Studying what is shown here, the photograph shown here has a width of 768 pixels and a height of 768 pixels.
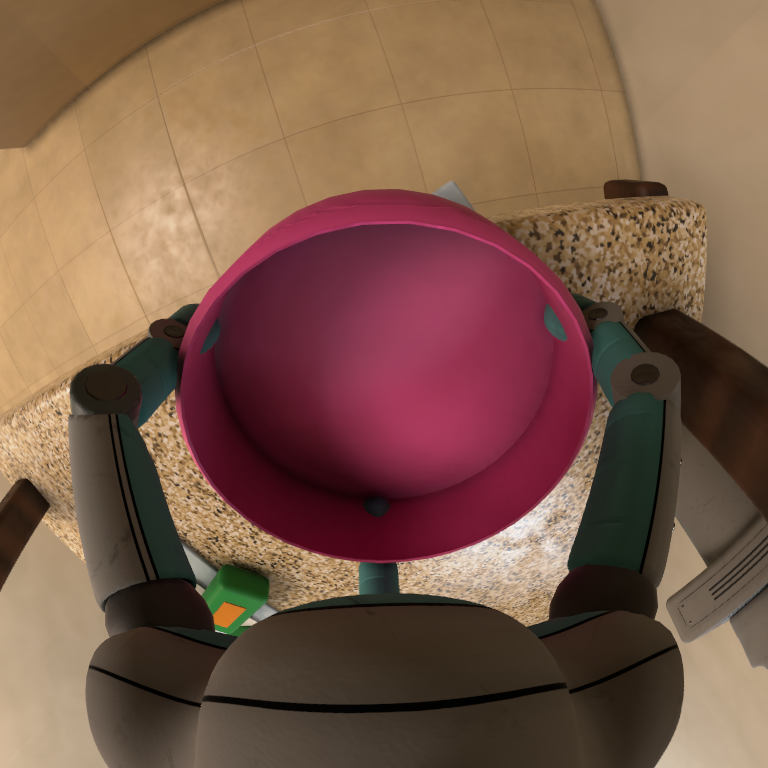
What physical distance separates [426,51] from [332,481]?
978mm

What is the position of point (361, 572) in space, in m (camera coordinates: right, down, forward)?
(-0.012, 0.101, 0.170)

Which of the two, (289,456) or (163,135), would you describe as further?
(163,135)

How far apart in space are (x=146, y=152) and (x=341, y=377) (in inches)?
40.59

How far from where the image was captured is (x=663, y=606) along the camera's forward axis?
974mm

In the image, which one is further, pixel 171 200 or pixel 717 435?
pixel 171 200

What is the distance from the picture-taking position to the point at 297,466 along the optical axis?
0.190 metres

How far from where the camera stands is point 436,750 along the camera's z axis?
0.015 meters

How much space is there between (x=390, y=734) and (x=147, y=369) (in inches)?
4.23

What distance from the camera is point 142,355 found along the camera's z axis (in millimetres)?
92

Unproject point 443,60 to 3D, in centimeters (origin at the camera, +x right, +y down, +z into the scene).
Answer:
(14.9, -80.9, 60.4)

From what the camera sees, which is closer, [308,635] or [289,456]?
[308,635]

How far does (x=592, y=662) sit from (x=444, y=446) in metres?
0.152

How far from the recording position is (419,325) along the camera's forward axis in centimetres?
14.9

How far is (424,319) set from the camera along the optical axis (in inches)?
5.80

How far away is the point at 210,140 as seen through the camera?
2.223 ft

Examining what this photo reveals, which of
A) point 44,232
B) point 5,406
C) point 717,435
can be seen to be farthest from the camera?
point 5,406

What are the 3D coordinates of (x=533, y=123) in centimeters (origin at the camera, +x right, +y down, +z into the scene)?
(39.5, -68.8, 68.7)

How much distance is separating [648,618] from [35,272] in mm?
1560

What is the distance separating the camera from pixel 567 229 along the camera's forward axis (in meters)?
0.162

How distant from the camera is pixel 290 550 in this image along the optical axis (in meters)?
0.292

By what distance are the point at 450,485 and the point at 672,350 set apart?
0.523ft

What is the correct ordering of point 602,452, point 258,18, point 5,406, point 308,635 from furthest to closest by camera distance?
point 5,406 → point 258,18 → point 602,452 → point 308,635
